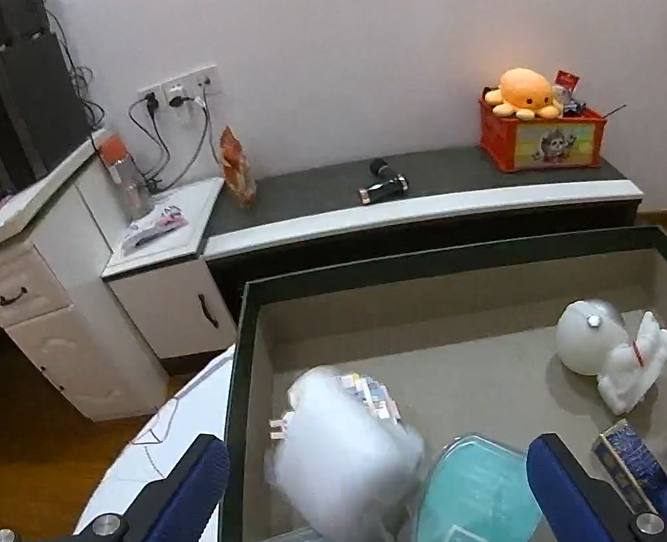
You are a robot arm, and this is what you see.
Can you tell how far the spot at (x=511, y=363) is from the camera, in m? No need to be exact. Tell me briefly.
The spot at (x=511, y=363) lies at roughly 0.22 meters from the camera.
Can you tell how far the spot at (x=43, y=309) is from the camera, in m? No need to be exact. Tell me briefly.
The spot at (x=43, y=309) lies at roughly 0.83 meters from the camera.
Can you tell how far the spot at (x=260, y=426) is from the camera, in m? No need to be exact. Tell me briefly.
The spot at (x=260, y=426) lies at roughly 0.20 meters from the camera.
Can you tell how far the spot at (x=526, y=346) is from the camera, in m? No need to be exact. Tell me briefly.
The spot at (x=526, y=346) lies at roughly 0.23 meters from the camera.
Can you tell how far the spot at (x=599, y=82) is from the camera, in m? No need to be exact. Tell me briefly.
The spot at (x=599, y=82) lies at roughly 1.06 meters from the camera.
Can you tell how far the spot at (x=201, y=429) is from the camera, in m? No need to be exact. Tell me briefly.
The spot at (x=201, y=429) lies at roughly 0.24 meters from the camera.
